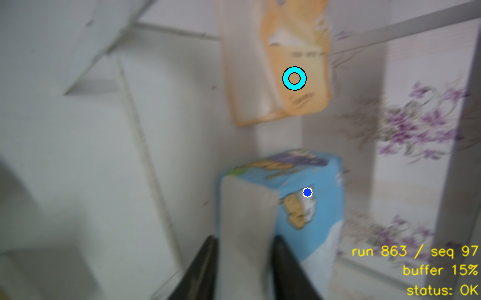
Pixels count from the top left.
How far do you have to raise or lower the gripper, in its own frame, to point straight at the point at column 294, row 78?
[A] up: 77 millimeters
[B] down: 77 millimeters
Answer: [A] up: 77 millimeters
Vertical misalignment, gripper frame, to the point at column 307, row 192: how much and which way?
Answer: Up: 17 millimeters.
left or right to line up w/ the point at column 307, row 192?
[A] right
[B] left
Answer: [A] right
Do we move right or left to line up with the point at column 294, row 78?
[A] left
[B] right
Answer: [B] right
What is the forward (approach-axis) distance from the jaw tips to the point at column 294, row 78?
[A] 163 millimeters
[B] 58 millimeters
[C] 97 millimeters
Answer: [B] 58 millimeters
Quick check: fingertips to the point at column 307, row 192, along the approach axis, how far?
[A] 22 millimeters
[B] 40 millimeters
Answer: [A] 22 millimeters
